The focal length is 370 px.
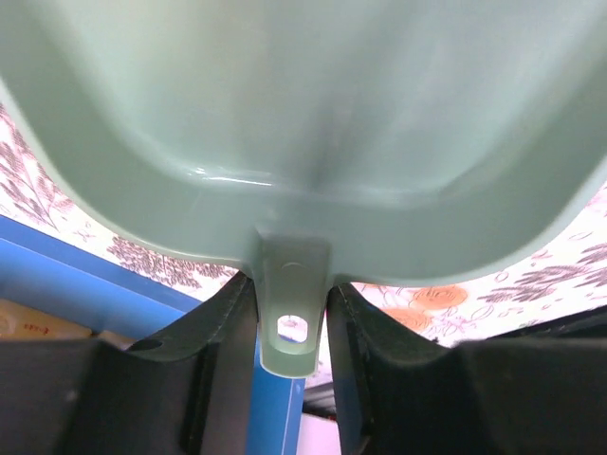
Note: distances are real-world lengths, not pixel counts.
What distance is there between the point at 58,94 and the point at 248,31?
2.18 inches

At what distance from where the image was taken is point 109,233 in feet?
0.645

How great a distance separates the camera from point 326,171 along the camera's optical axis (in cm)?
12.8

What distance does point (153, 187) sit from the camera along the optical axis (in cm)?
13.1

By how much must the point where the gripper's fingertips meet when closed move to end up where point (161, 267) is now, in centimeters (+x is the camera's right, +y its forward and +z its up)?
(-7.8, 7.1, -0.4)

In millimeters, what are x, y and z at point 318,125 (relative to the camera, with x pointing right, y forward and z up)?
(7, 116, 33)

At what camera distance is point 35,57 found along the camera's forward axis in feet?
0.308

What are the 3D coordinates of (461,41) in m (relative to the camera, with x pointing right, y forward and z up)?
(0.041, 0.091, 0.047)

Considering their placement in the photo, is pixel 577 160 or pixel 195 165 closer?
pixel 577 160

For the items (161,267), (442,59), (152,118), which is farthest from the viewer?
(161,267)

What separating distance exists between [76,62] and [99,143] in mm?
24

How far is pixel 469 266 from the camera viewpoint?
0.109 meters

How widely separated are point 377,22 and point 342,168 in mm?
47

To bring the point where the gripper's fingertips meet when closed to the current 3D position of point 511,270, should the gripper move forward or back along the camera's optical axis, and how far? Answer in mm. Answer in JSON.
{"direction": "forward", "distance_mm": 22}

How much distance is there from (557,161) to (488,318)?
0.484 feet

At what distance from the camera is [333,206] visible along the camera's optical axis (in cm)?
13.4

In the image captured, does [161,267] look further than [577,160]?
Yes

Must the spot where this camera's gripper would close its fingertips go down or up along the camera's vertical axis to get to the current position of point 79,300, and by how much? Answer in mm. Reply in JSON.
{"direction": "down", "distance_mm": 30}

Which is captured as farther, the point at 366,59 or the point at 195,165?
the point at 195,165

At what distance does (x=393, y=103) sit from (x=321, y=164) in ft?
0.102

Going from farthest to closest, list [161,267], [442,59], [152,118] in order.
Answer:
[161,267] → [152,118] → [442,59]

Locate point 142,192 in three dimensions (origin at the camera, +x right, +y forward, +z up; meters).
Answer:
(-0.053, 0.128, 0.013)

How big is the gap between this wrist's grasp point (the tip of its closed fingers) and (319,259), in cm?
2.7

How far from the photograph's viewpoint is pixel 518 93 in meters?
0.098

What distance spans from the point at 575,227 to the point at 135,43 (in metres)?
0.167

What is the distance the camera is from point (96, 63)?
0.354 ft

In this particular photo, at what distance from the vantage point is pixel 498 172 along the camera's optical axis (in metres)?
0.111
